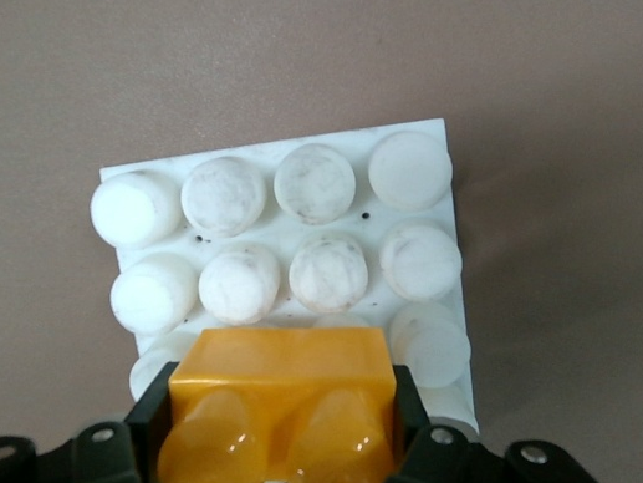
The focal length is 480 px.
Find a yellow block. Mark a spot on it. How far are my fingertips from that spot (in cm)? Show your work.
Where the fingertips would meet: at (287, 385), depth ≈ 16.4 cm
Yellow block: at (276, 403), depth ≈ 12.9 cm
Ahead = object depth - fingertip depth = 12.9 - 16.4 = -3.5 cm
Right of the fingertips ≈ -0.1 cm
Down from the fingertips ≈ -0.9 cm
Distance = sqrt(ahead^2 + right^2 + down^2) = sqrt((-3.5)^2 + (-0.1)^2 + (-0.9)^2) = 3.6 cm
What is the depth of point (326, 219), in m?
0.17
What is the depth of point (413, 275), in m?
0.17
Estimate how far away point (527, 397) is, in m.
0.19
